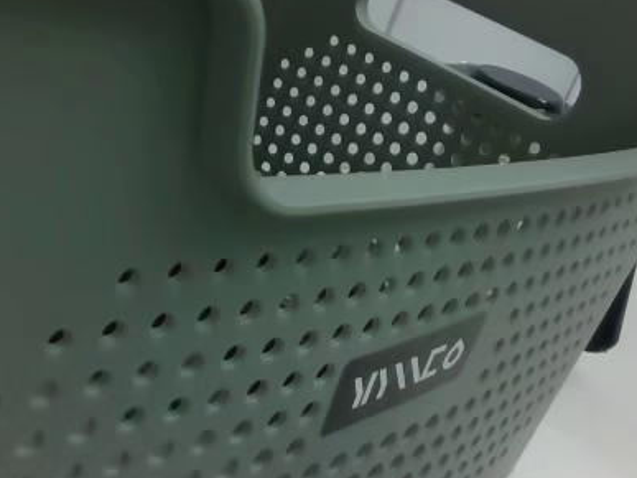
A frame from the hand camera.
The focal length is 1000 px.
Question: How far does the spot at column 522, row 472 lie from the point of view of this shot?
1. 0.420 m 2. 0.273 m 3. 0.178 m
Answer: 1. 0.420 m

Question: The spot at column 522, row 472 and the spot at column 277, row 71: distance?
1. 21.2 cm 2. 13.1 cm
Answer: 1. 21.2 cm

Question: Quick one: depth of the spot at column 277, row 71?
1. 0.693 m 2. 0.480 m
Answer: 2. 0.480 m

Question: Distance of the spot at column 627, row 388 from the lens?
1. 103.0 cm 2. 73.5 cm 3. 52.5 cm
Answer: 3. 52.5 cm

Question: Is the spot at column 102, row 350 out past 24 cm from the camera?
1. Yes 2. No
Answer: 2. No

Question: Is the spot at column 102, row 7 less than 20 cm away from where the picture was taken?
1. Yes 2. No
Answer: 1. Yes

